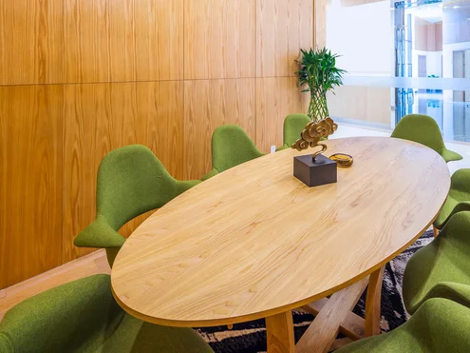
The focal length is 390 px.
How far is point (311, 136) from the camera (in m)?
2.242
